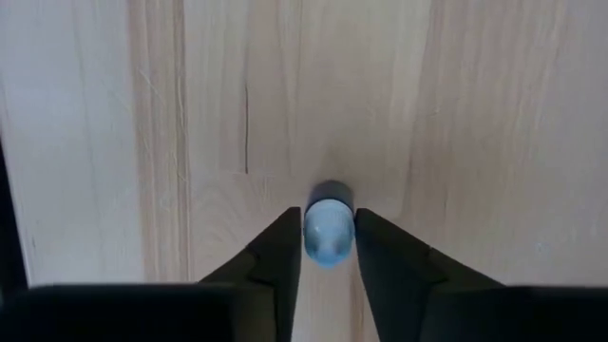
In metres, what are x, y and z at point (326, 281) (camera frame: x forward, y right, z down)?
(0.142, 0.011, 0.052)

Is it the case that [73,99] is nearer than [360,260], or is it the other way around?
[360,260]

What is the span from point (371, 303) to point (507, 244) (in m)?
0.076

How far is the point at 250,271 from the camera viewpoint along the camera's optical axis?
0.205ft

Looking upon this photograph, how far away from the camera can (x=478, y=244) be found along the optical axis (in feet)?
0.426

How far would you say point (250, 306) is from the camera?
41mm

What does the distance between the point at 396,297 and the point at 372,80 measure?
3.15 inches

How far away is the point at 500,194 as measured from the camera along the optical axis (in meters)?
0.124

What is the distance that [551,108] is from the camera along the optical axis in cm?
11.4

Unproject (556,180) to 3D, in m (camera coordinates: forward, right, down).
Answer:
(0.120, 0.100, 0.005)

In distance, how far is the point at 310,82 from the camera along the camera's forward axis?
0.400 feet

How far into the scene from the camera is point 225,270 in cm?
6.3

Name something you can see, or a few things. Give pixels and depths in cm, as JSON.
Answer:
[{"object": "tiny white-capped bottle", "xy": [330, 231], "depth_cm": 9.7}]

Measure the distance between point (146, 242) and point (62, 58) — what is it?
0.089 metres

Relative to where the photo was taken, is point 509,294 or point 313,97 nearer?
point 509,294

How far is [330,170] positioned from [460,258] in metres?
0.068

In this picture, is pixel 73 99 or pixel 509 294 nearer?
pixel 509 294

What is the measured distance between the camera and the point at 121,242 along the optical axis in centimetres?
15.0
